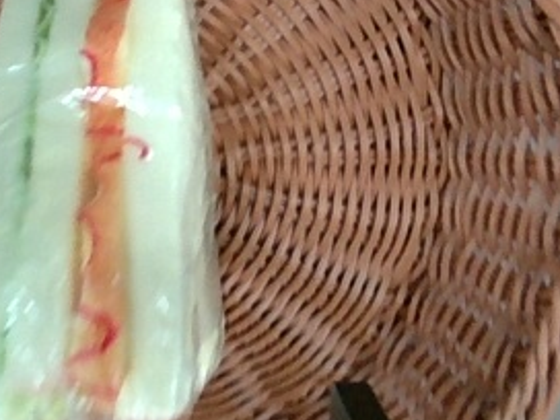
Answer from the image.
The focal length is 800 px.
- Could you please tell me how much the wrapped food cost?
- Sorry, the photo can't tell me its price.
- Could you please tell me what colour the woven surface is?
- The woven surface is brown.
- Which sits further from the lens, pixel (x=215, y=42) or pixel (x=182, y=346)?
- pixel (x=215, y=42)
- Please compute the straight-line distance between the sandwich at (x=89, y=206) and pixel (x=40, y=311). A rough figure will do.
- approx. 1 inch
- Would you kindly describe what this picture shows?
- The picture shows a close view of a sandwich in clear plastic wrap at the left, lying in a woven basket, with a small dark object at the bottom edge.
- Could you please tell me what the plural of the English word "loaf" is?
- The plural of "loaf" is "loaves".
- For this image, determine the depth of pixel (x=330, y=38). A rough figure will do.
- approx. 10 inches
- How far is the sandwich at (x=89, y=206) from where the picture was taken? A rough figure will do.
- approx. 7 inches
